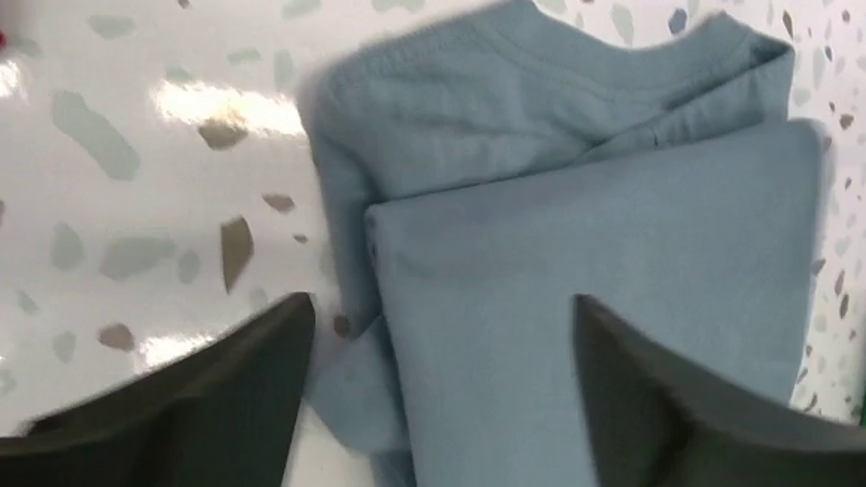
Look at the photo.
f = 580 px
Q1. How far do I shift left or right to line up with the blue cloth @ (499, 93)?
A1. Probably 0.8 in right.

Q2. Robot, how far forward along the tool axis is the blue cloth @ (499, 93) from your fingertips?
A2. Estimated 4.9 in.

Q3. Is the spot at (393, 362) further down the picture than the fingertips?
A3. Yes.

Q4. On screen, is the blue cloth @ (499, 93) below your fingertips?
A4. No.

